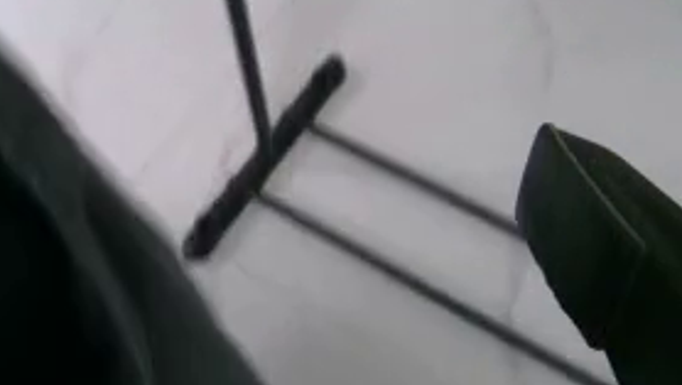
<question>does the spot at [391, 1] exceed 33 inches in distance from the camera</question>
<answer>Yes</answer>
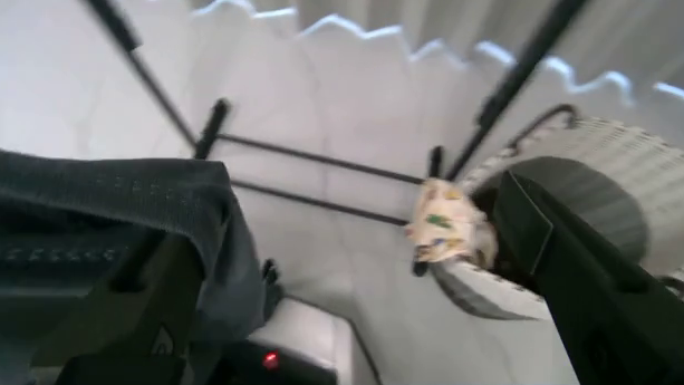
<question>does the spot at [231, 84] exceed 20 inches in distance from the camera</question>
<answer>Yes</answer>
